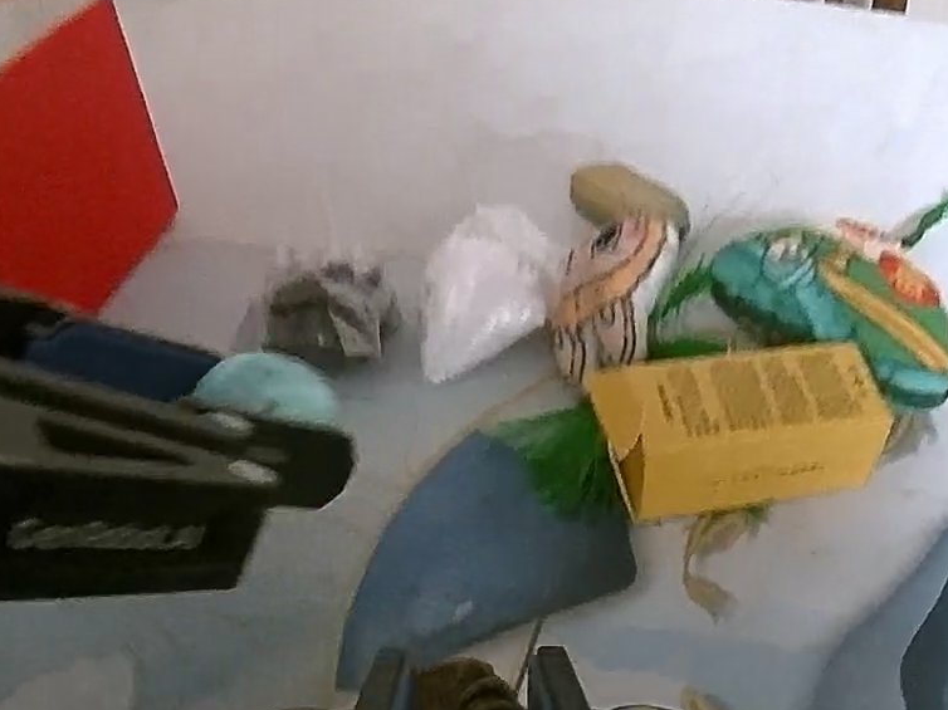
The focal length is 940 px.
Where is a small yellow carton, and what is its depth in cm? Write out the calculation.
Pixel: (781, 422)
Endpoints: (733, 351), (755, 505)
Size in the image = √((755 - 733)² + (505 - 351)²) = 156 px
True size ≈ 4.2 cm
Distance = focal length · true size / size in the image = 940 · 4.2 / 156 = 25.3 cm
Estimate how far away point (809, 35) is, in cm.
46.2
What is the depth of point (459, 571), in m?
0.250
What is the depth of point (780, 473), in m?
0.241
